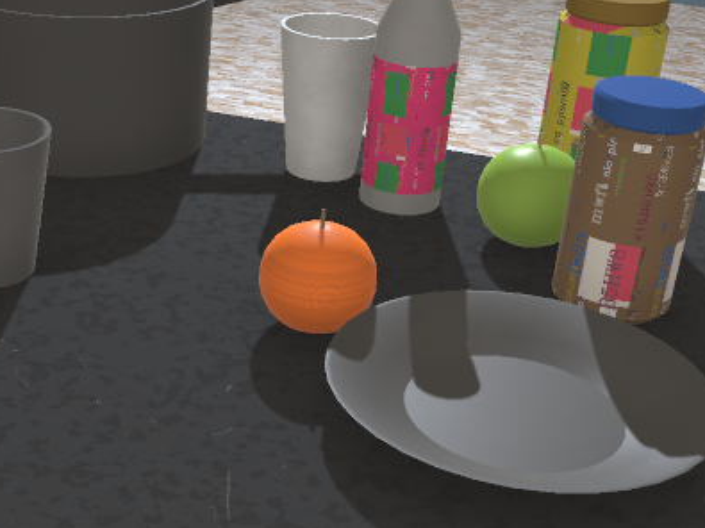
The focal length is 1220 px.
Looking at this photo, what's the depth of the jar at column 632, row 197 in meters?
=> about 0.687 m
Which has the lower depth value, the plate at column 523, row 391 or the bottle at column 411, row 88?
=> the plate
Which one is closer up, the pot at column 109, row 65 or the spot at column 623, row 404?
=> the spot at column 623, row 404
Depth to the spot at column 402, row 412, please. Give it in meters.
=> about 0.605 m
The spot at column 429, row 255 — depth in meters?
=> about 0.792 m
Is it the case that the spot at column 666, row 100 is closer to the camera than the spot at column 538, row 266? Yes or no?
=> yes
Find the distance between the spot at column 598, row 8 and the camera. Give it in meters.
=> about 0.823 m
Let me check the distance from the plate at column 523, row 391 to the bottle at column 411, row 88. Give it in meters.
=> about 0.256 m
